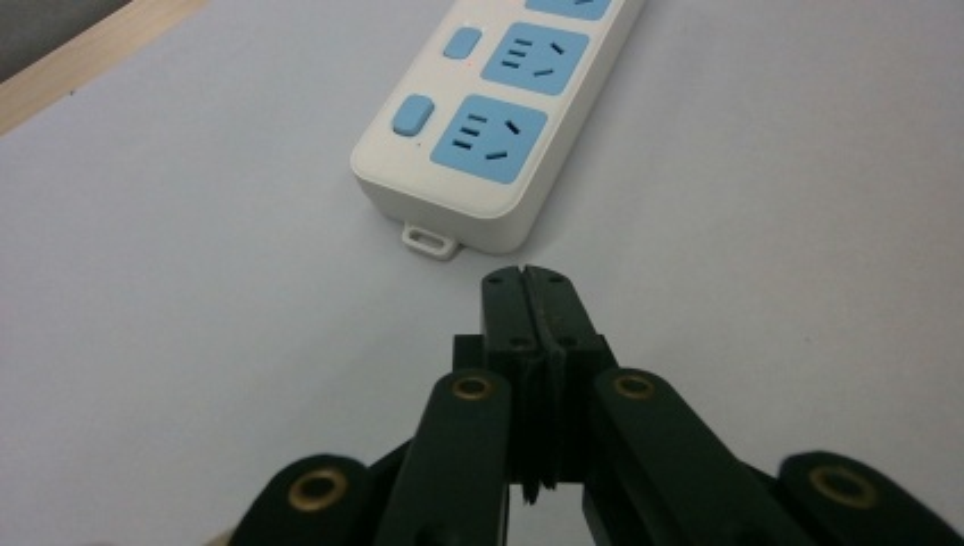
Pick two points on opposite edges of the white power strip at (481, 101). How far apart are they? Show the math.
Actual span ≈ 7.3 cm
Endpoints: (412, 66), (568, 146)
Span in the image = √((568 − 412)² + (146 − 66)²) = 175 px
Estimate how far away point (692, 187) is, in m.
0.194
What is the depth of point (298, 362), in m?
0.188
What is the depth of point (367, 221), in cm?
21.1
